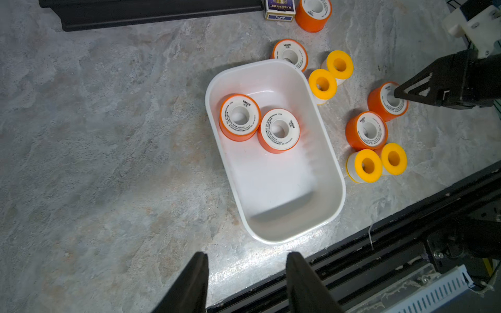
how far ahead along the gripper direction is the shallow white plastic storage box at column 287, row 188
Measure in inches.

Roughly 7.6 in ahead of the tips.

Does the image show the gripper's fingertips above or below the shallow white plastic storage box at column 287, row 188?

In the image, the gripper's fingertips are below the shallow white plastic storage box at column 287, row 188.

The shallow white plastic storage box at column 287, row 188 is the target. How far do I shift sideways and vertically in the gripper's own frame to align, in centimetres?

In the gripper's frame, pointing the fingers straight at the shallow white plastic storage box at column 287, row 188 calls for a shift of 7.1 cm to the right and 9.6 cm down.

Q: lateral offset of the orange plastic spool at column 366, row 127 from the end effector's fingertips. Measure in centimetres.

Roughly 23.5 cm to the right for the orange plastic spool at column 366, row 127.

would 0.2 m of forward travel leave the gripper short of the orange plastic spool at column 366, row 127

Yes

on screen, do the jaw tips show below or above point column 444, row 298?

The jaw tips appear above point column 444, row 298 in the picture.

